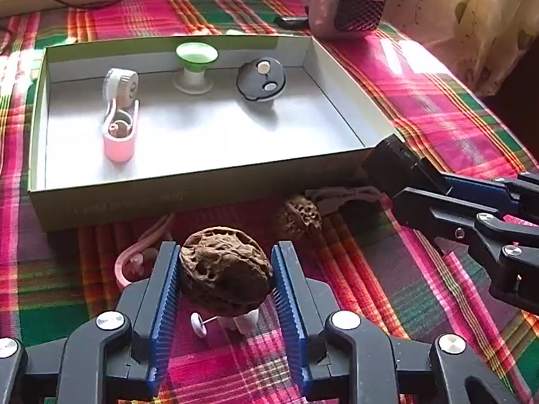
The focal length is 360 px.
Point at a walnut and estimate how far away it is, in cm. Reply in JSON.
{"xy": [226, 276], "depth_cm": 10.2}
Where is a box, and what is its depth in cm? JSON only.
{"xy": [214, 147], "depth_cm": 24.4}
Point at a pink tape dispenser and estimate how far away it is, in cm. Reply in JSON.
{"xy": [120, 85], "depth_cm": 23.8}
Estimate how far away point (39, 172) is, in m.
0.181
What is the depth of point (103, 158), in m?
0.221
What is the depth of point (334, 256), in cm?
19.9
